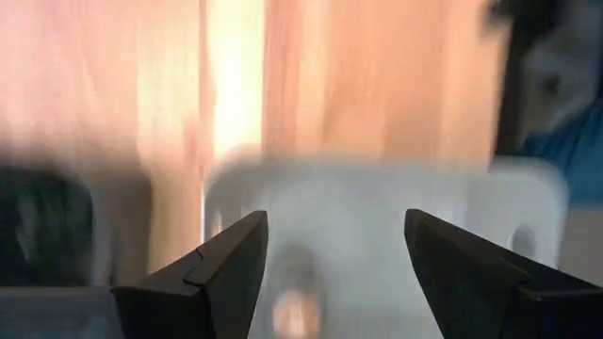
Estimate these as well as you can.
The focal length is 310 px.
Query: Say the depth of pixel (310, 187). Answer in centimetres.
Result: 24.0
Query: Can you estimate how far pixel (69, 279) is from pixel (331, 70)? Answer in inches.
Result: 10.2
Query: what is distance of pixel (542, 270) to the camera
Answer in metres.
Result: 0.063
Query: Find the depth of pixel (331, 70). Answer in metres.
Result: 0.228
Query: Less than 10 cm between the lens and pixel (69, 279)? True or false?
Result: false
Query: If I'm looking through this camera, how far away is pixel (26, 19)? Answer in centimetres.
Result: 20.9
